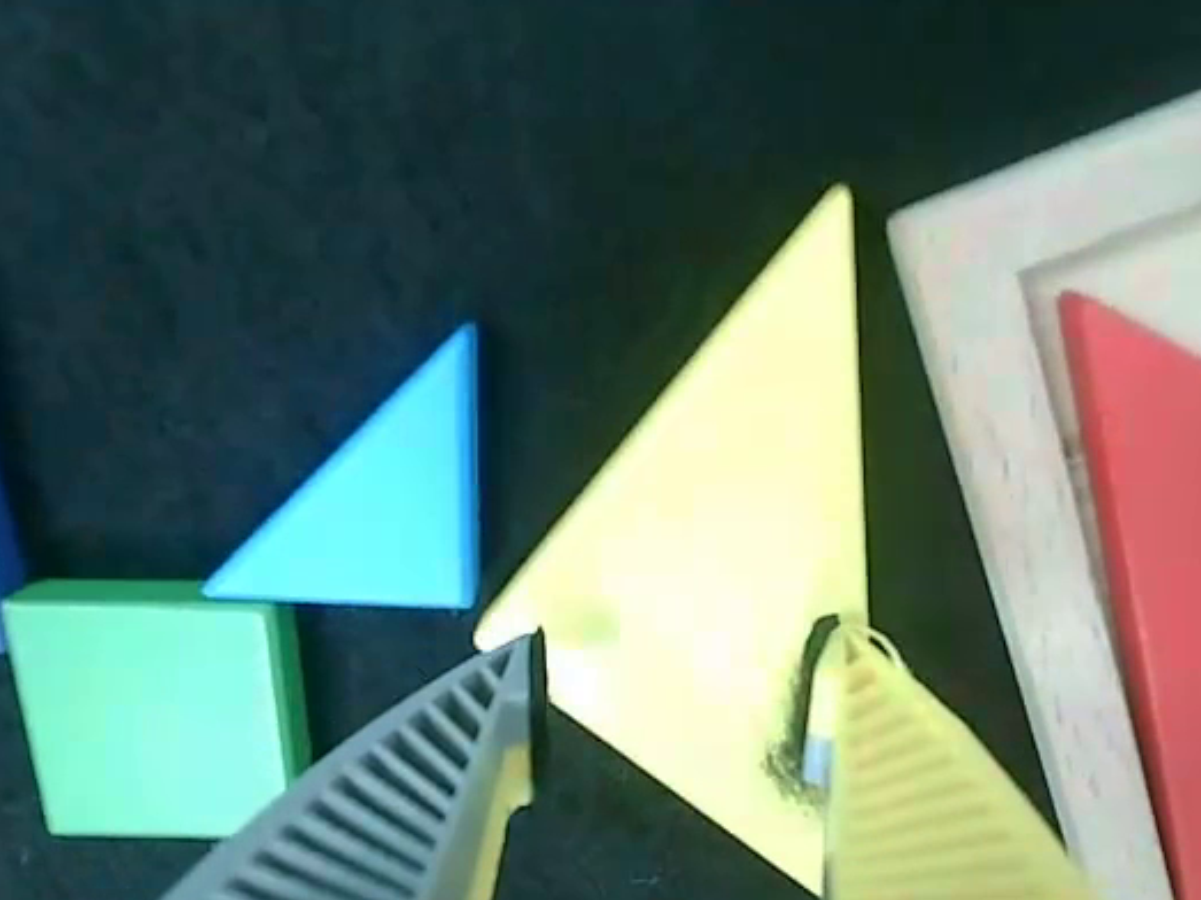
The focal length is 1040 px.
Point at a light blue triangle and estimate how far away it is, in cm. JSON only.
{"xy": [380, 508], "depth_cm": 12.1}
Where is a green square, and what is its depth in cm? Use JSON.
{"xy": [157, 703], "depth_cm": 12.9}
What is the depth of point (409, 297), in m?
0.120
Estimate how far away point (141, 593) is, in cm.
12.9
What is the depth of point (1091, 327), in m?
0.111
